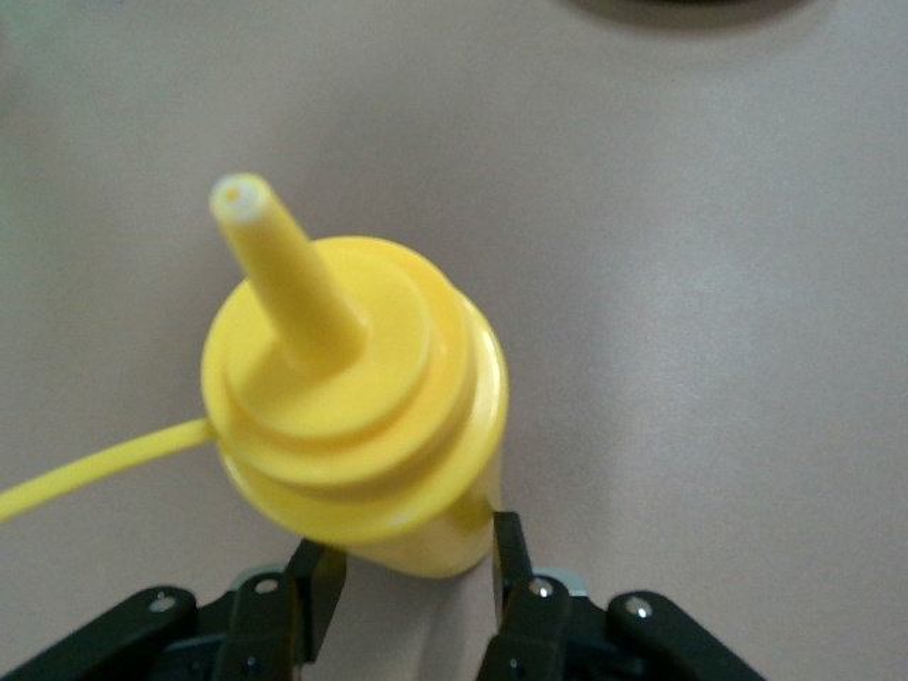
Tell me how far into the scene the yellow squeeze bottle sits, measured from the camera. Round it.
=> roughly 9 cm
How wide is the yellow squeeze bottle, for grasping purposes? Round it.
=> roughly 6 cm
